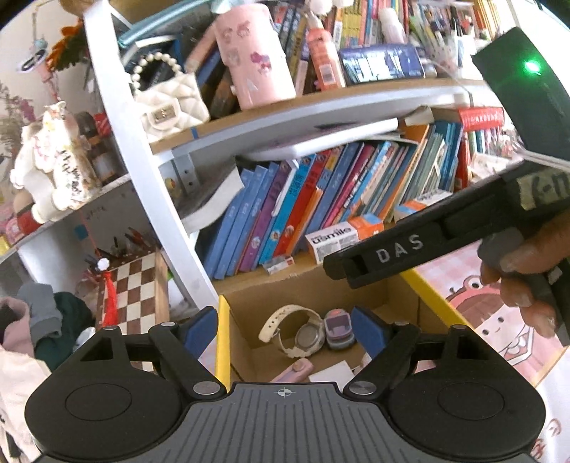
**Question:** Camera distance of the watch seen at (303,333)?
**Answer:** I'd estimate 370 mm.

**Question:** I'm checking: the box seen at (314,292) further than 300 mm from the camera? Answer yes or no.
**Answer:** yes

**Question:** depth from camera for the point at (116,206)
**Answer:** Estimated at 611 mm.

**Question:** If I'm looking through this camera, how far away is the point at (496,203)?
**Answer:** Around 80 mm.

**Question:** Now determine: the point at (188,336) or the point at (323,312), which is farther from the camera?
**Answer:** The more distant is the point at (323,312).

